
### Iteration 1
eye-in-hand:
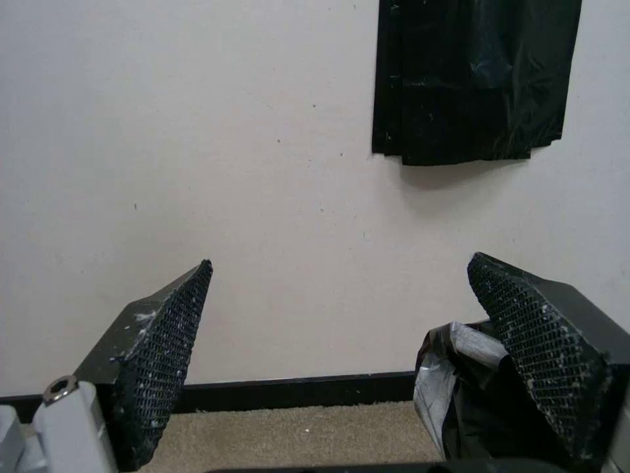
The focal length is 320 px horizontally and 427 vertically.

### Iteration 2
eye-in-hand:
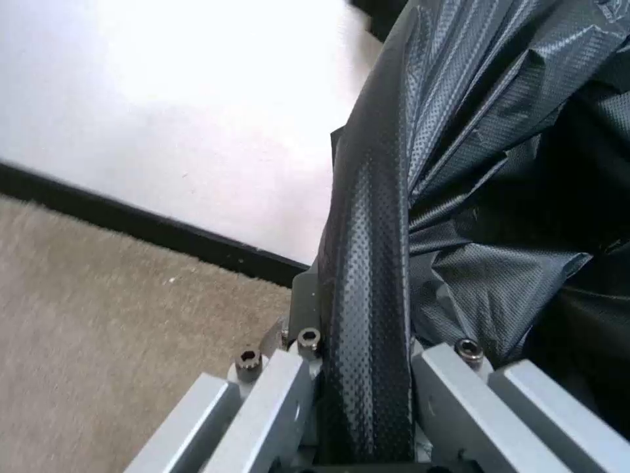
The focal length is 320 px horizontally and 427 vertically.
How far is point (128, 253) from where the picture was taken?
54.1 centimetres.

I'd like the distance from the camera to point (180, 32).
38.8 centimetres.

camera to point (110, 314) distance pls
48.2 centimetres.

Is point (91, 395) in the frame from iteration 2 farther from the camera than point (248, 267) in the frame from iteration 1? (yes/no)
No.

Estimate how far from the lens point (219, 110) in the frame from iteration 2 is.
44.7 centimetres.

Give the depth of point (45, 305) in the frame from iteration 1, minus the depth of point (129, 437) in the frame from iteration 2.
19.2 centimetres.

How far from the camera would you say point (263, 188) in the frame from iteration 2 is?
52.3 centimetres.

